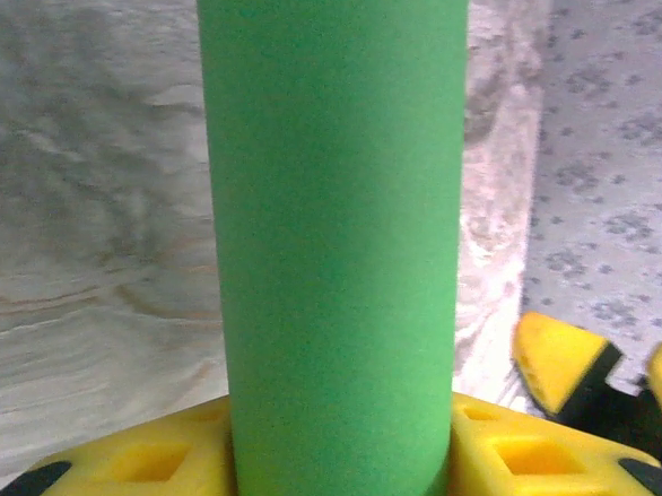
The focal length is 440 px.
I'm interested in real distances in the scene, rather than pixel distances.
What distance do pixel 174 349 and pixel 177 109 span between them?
86 mm

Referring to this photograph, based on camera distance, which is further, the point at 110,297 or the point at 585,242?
the point at 585,242

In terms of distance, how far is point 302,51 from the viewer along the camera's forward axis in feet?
0.15

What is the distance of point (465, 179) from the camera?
13.95 inches

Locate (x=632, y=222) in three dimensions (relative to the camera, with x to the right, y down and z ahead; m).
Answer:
(0.372, -0.032, 0.540)

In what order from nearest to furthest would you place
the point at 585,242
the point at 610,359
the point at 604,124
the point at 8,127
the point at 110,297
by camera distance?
1. the point at 8,127
2. the point at 110,297
3. the point at 610,359
4. the point at 604,124
5. the point at 585,242

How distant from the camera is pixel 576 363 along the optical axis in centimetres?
26.9

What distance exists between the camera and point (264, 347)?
5.3 cm

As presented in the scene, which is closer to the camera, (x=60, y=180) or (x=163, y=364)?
(x=60, y=180)

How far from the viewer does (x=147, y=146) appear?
0.14 m

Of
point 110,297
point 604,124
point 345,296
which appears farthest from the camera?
point 604,124

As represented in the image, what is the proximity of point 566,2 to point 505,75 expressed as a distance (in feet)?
0.79

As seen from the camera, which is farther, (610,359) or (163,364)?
(610,359)

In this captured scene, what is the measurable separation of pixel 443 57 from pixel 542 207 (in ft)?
2.03

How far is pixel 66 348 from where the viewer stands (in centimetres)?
13.2

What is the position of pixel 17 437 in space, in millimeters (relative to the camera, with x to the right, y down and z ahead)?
(-89, 54, 125)

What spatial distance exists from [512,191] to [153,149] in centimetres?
39.6

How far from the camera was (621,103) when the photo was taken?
52.1 centimetres

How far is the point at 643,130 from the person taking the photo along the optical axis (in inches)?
20.26

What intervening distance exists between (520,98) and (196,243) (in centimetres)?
38.7

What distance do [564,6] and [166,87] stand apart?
571mm

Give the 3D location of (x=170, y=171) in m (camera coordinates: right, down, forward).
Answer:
(-0.055, -0.026, 0.151)

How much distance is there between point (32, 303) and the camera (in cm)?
12.4
